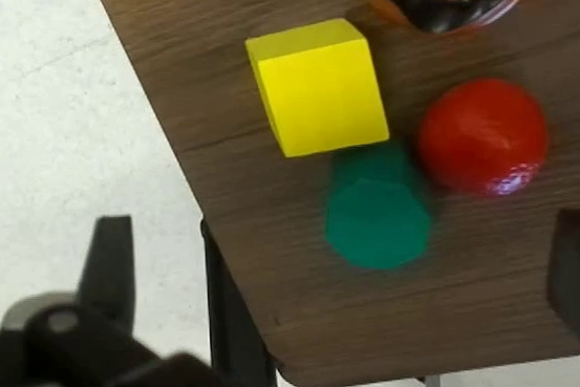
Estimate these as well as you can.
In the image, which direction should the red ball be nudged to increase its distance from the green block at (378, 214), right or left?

right

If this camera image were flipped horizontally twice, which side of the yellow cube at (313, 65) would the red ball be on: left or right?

right

